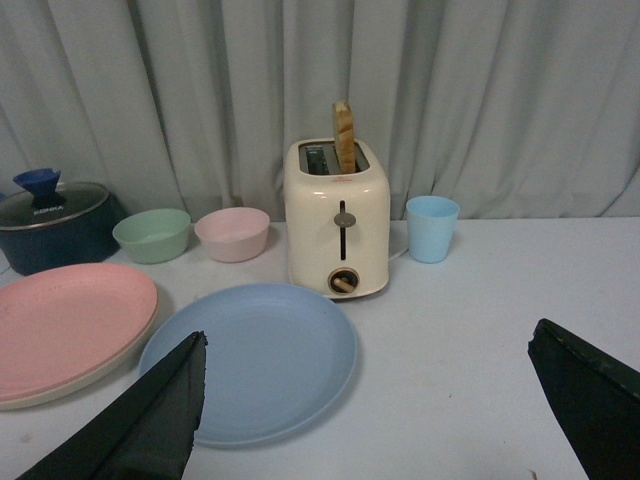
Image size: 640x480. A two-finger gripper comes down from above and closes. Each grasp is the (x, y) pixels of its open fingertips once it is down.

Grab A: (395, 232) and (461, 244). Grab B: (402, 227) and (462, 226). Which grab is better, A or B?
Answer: B

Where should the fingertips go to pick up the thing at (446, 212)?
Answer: [[399, 219], [461, 227]]

